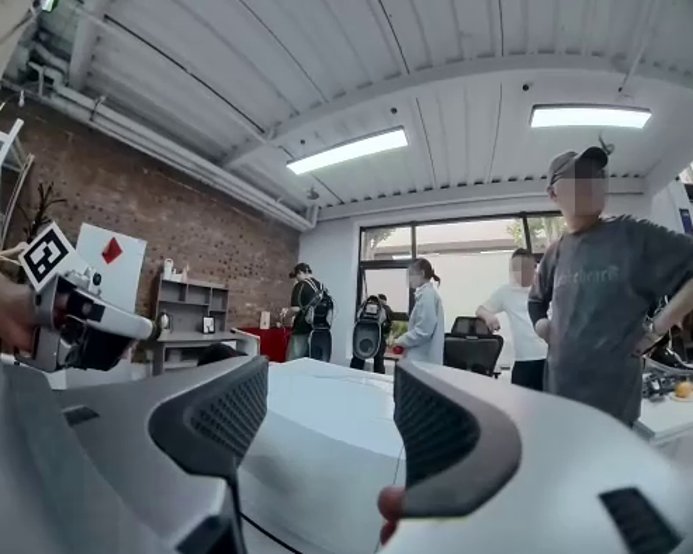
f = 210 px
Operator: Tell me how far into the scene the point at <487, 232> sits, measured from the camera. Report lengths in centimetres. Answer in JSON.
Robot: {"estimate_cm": 289.0}
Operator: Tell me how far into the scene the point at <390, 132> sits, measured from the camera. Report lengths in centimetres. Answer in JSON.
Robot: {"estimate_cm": 145.2}
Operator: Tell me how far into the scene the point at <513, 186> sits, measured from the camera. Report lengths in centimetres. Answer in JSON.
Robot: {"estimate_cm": 238.2}
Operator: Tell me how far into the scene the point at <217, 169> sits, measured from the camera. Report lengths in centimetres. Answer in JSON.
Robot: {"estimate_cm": 199.7}
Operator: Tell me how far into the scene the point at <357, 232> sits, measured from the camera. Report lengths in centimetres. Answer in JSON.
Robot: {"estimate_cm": 365.4}
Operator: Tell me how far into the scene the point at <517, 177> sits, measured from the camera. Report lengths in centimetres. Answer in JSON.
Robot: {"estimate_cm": 229.3}
